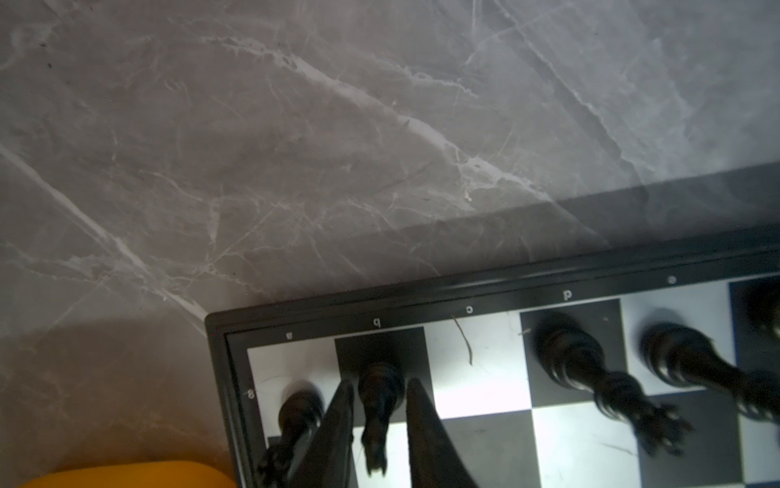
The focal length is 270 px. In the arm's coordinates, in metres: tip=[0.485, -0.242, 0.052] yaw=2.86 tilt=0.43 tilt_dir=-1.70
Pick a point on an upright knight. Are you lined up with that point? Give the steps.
Upright knight: pixel (378, 401)
Spot straight below the gripper: (379, 397)
Offset right in the picture ≈ 0.000 m
Offset up in the picture ≈ 0.001 m
Picture right, in the arm's axes = (cos(yaw), sin(yaw)) = (cos(2.86), sin(2.86)) = (-0.961, 0.278)
Picture up, in the arm's axes = (-sin(yaw), cos(yaw)) = (-0.278, -0.961)
Move = offset right × picture right + offset up × picture up = 0.000 × (-0.961, 0.278) + 0.001 × (-0.278, -0.961) = (0.000, -0.001) m
Goal = tip + move = (0.485, -0.242) + (0.000, -0.001) = (0.485, -0.243) m
Distance to move = √(0.000² + (-0.001)²) = 0.001 m
Lined up (within 0.02 m)? 0.001 < 0.02, so yes
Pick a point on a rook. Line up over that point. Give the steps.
Rook: pixel (299, 409)
Spot straight below the gripper: (379, 397)
Offset right in the picture ≈ -0.031 m
Offset up in the picture ≈ -0.010 m
Picture right, in the arm's axes = (cos(yaw), sin(yaw)) = (cos(2.86), sin(2.86)) = (-0.961, 0.278)
Picture up, in the arm's axes = (-sin(yaw), cos(yaw)) = (-0.278, -0.961)
Move = offset right × picture right + offset up × picture up = -0.031 × (-0.961, 0.278) + (-0.010) × (-0.278, -0.961) = (0.033, 0.001) m
Goal = tip + move = (0.485, -0.242) + (0.033, 0.001) = (0.518, -0.241) m
Distance to move = √(0.033² + 0.001²) = 0.033 m
Lined up before the move (within 0.02 m)? 0.033 ≥ 0.02, so no
